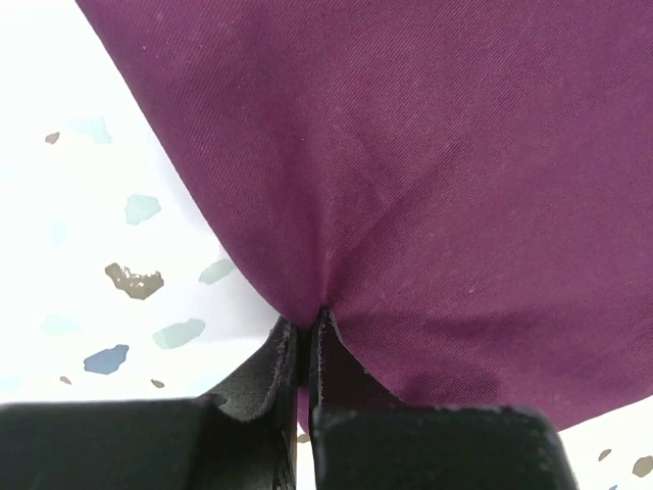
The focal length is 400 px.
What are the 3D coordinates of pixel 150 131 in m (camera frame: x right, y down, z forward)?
(-0.058, -0.037, 0.126)

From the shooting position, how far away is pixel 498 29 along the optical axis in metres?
0.13

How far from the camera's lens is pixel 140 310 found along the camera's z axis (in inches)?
5.90

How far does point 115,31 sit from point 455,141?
0.361 feet

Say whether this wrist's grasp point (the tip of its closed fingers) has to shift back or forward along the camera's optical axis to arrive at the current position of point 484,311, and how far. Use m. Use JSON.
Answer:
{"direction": "forward", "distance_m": 0.020}

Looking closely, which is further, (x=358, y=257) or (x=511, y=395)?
(x=511, y=395)

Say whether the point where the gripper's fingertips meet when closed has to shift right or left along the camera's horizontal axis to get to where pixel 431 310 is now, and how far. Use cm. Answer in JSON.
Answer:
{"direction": "right", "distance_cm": 4.8}

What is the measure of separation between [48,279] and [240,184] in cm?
8.0

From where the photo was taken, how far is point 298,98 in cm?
12.8

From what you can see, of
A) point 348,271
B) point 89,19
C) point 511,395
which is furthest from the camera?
point 511,395

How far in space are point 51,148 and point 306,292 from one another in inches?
3.70

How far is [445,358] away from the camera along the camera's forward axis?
0.560 feet

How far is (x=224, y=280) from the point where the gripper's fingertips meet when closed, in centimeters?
3.5

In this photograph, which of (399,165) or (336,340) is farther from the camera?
(399,165)

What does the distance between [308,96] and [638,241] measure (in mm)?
149

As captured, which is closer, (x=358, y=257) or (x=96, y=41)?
(x=96, y=41)

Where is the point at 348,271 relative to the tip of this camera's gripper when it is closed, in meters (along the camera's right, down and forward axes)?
(0.014, -0.016, 0.003)

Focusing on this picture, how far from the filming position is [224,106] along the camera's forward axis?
0.388ft

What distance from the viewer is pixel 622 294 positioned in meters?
0.18

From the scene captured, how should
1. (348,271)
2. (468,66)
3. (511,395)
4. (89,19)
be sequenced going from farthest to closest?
(511,395)
(348,271)
(468,66)
(89,19)

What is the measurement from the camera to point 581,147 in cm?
14.7

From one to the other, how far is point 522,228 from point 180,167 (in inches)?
5.06

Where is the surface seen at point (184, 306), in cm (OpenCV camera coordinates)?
(-5.7, 2.2, 15.2)

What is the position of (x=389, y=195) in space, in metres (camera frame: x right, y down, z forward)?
(0.020, -0.019, 0.145)

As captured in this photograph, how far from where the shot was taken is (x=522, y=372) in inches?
7.12

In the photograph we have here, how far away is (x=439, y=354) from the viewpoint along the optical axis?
0.17 metres
